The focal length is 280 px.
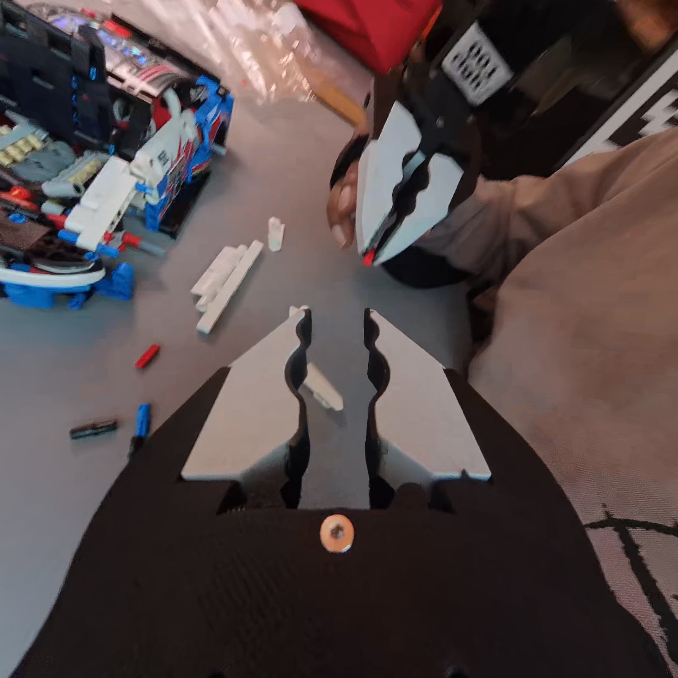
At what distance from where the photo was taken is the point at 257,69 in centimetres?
36.2

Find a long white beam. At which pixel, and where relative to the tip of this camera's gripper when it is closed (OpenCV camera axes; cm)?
(229, 286), offset (-7.8, -2.3, 5.1)

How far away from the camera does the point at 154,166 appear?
18.2 cm

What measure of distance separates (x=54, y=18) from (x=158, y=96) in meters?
0.063

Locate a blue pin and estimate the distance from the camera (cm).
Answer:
[143, 418], 13.9 cm

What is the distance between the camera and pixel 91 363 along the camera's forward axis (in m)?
0.145

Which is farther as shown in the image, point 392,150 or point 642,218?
point 642,218

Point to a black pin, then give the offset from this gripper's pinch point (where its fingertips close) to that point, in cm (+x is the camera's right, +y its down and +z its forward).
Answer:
[93, 428], offset (-11.0, 5.5, -2.5)

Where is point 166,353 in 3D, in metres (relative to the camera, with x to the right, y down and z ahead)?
(-0.100, 0.009, 0.166)

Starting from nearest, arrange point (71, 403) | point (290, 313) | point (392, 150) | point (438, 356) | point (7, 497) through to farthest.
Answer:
1. point (7, 497)
2. point (71, 403)
3. point (392, 150)
4. point (290, 313)
5. point (438, 356)

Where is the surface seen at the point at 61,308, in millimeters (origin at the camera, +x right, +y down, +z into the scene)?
(-148, -16, 152)

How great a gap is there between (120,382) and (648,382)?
0.310m

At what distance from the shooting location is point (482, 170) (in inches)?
36.92

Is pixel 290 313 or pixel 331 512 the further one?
pixel 290 313

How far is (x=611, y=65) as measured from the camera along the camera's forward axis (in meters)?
4.054

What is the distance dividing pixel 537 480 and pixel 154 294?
208 mm

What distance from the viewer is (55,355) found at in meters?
0.140

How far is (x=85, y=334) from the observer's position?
151 millimetres

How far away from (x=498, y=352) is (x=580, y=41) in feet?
21.567

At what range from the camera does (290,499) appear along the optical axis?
0.154 metres

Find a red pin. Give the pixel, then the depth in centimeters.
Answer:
(368, 257), 15.1 centimeters

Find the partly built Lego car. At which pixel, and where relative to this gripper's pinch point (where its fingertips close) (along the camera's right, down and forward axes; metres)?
(110, 176), offset (-0.129, -0.077, 0.007)
